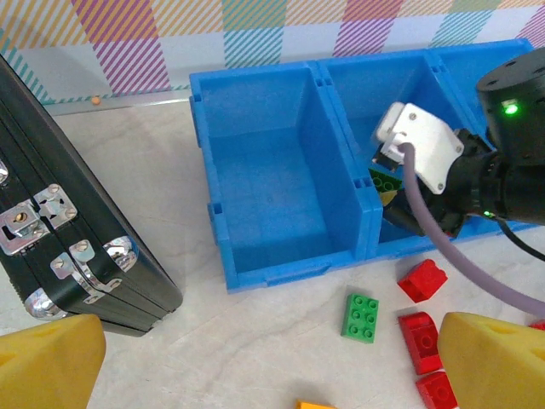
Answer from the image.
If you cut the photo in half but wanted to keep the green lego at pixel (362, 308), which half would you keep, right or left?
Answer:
right
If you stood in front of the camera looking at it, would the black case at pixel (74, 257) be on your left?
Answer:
no
